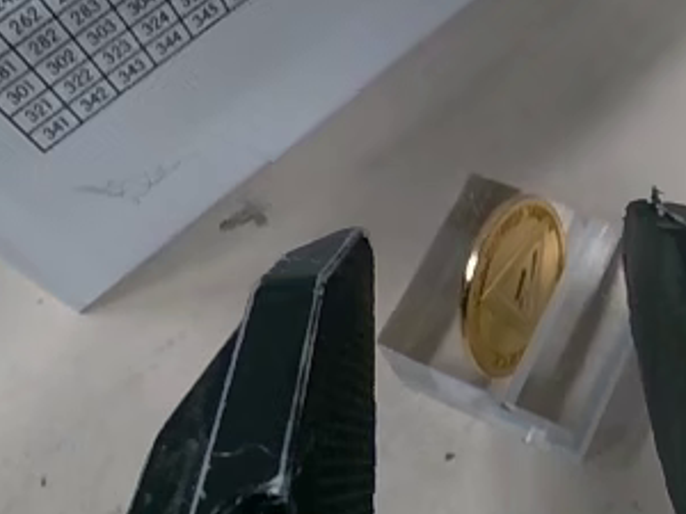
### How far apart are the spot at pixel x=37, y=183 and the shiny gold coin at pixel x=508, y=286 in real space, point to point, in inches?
Straight line: 2.6 in.

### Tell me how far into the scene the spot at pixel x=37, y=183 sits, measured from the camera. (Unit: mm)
129 mm, roughly.

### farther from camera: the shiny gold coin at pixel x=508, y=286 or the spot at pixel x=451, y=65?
the spot at pixel x=451, y=65

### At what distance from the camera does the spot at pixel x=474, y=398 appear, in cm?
I'd estimate 11.5 cm.

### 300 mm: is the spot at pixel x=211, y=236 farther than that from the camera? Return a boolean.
False

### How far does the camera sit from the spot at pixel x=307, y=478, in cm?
Around 6.7 cm.

